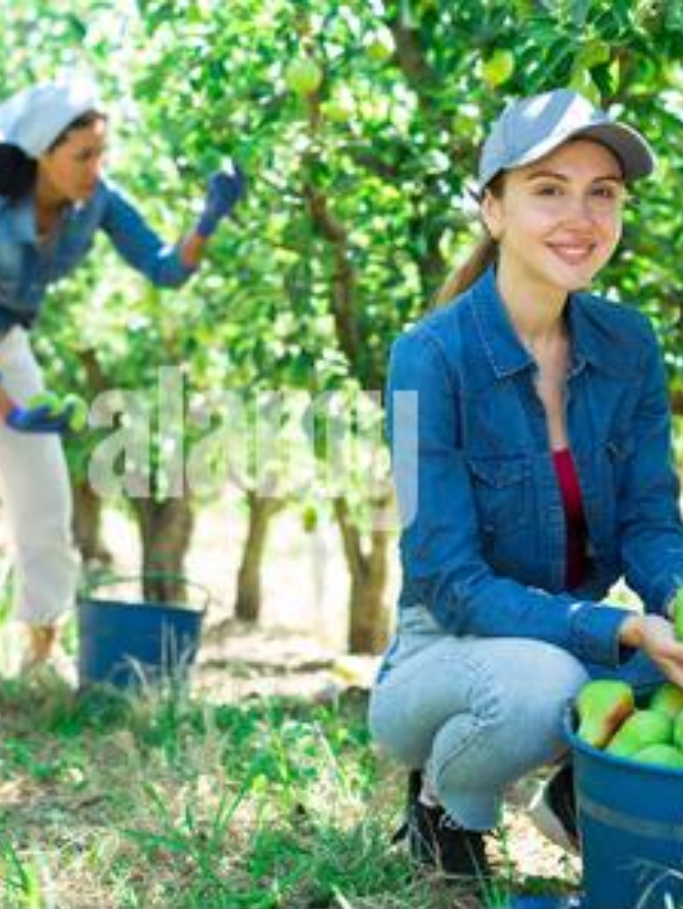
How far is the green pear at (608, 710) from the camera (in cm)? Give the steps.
Edge pixels: (603, 679), (603, 747)
Actual size ≈ 8.5 cm
Apparent size = 747 - 679 = 68 px
Focal length ≈ 1580 px
Distance from the camera = focal length · actual size / apparent size = 1580 · 8.5 / 68 = 197.5 cm
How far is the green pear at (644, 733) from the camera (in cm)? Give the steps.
Edge pixels: (606, 747), (673, 722)
Actual size ≈ 8.6 cm
Apparent size = √((673 - 606)² + (747 - 722)²) = 72 px
Distance from the camera = focal length · actual size / apparent size = 1580 · 8.6 / 72 = 188.7 cm
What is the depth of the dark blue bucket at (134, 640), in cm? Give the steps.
Edge pixels: (77, 632), (202, 632)
Actual size ≈ 28.4 cm
Apparent size = 202 - 77 = 125 px
Distance from the camera = focal length · actual size / apparent size = 1580 · 28.4 / 125 = 359.0 cm
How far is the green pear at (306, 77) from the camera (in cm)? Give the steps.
Edge pixels: (304, 56), (304, 97)
Actual size ≈ 7.9 cm
Apparent size = 97 - 56 = 41 px
Distance from the camera = focal length · actual size / apparent size = 1580 · 7.9 / 41 = 304.4 cm
